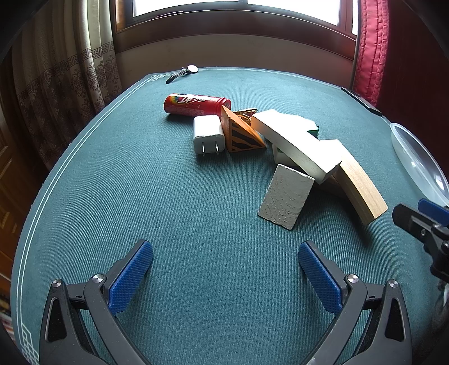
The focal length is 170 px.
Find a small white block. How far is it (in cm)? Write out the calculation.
Position in the image: (286, 196)
Endpoints: (274, 223), (297, 170)
Apparent span = √((297 − 274)² + (223 − 170)²) = 58 px
Real span ≈ 4.2 cm
Distance = focal length × real span ÷ apparent span = 170 × 4.2 ÷ 58 = 12.3 cm
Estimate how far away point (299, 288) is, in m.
0.09
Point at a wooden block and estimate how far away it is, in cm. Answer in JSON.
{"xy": [356, 182], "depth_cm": 11.3}
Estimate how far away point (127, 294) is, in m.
0.07
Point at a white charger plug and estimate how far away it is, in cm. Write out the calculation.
Position in the image: (208, 135)
Endpoints: (193, 135), (223, 133)
Apparent span = √((223 − 193)² + (135 − 133)²) = 30 px
Real span ≈ 2.8 cm
Distance = focal length × real span ÷ apparent span = 170 × 2.8 ÷ 30 = 15.9 cm
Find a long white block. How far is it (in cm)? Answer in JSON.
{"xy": [295, 142], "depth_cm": 12.9}
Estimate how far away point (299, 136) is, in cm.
13.5
